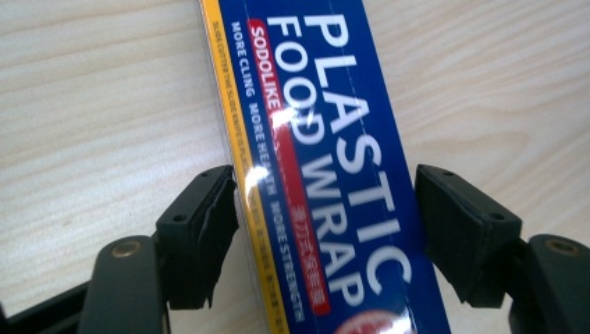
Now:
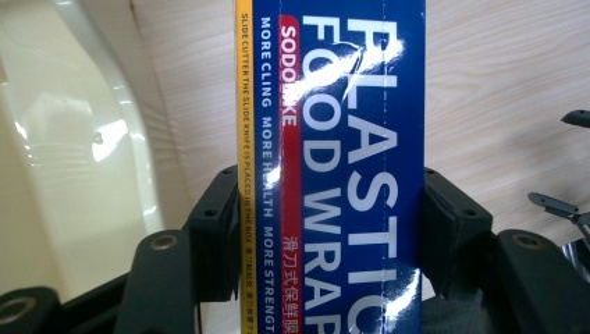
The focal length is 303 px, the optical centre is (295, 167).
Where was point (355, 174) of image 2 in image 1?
moved
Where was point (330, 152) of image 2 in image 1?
moved
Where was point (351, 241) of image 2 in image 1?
moved
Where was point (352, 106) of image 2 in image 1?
moved
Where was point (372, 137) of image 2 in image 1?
moved
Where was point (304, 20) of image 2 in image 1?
moved
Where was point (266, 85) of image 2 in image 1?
moved
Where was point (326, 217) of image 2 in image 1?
moved
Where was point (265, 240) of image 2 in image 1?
moved
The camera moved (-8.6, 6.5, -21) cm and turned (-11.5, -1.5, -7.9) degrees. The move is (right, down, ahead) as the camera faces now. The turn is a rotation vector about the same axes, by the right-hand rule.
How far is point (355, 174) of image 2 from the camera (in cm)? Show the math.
Match in image 1: it moved, so can't triangulate
Estimated depth ≈ 8.4 cm
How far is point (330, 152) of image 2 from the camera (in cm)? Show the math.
Match in image 1: it moved, so can't triangulate
Estimated depth ≈ 8.3 cm
